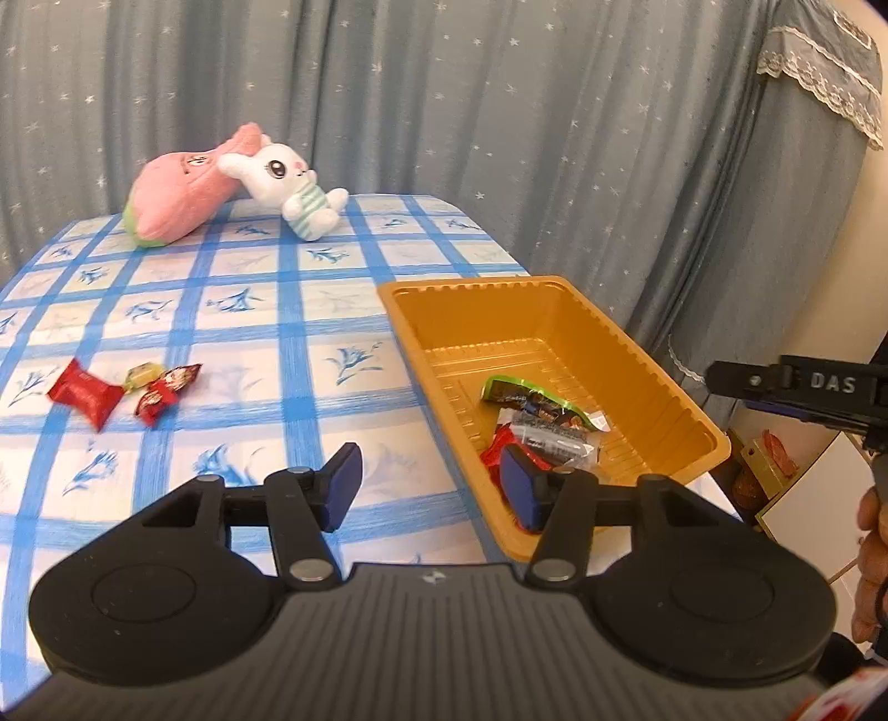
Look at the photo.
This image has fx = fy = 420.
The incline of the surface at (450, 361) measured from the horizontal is 1 deg.
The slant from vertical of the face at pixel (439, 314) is 16 deg.
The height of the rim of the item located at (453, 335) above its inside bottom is 6.6 cm.
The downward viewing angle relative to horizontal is 39 deg.
